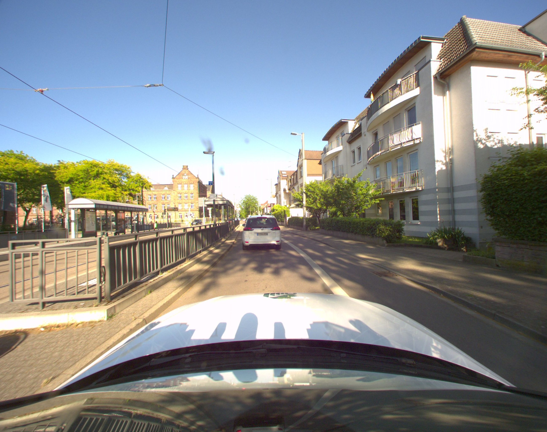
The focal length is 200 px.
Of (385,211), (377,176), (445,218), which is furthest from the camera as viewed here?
(377,176)

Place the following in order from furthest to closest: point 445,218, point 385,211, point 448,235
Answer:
point 385,211, point 445,218, point 448,235

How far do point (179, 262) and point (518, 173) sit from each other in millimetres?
8516

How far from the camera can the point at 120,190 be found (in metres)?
37.3

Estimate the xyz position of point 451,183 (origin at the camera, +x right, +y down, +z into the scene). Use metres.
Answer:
(9.25, -1.65, 10.86)

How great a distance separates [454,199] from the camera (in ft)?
35.6

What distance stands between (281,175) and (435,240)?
149 feet

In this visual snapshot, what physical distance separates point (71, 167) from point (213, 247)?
1703 inches

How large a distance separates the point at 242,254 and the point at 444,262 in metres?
6.84

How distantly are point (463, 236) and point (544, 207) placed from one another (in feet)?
23.1

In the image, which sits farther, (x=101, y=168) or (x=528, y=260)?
(x=101, y=168)

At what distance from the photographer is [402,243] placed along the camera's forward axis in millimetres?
9166

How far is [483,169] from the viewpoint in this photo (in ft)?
32.3

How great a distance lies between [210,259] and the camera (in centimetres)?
693

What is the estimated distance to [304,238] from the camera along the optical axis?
14716 mm

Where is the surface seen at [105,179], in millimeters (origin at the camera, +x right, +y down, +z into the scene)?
(-29394, -6039, 35063)

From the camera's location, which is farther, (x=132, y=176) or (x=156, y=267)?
(x=132, y=176)

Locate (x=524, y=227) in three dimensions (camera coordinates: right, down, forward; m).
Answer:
(5.47, 0.27, 4.54)

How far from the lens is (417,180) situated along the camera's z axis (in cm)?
1195

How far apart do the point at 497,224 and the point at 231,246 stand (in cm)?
947

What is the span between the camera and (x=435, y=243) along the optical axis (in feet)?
31.1

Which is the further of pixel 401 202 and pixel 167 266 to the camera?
pixel 401 202

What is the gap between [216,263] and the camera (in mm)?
6773
